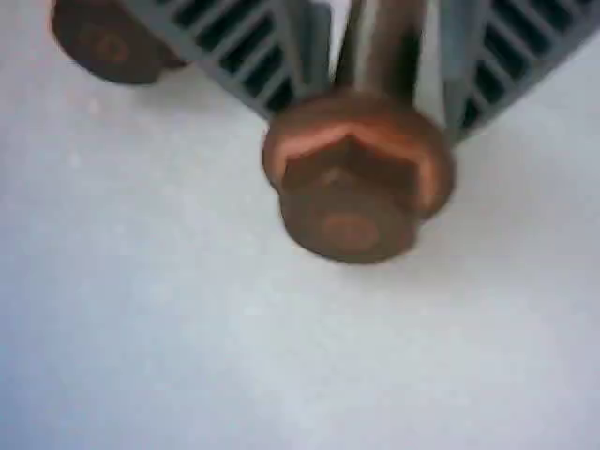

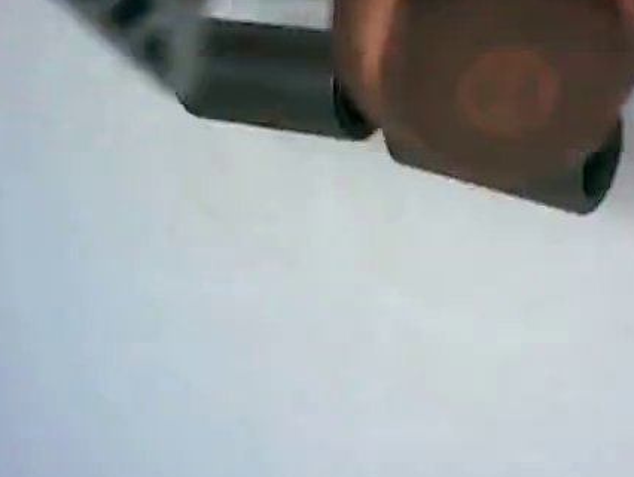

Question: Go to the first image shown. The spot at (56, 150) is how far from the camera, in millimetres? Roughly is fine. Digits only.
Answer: 98

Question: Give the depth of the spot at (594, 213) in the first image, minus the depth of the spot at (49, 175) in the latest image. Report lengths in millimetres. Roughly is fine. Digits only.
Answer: -75

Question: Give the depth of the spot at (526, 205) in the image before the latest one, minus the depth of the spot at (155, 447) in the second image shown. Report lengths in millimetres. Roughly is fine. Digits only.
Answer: -76

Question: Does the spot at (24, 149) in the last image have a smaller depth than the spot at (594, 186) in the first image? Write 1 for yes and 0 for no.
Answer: 0

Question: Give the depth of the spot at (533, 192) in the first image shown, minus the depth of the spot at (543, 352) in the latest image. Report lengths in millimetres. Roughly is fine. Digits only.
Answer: -148

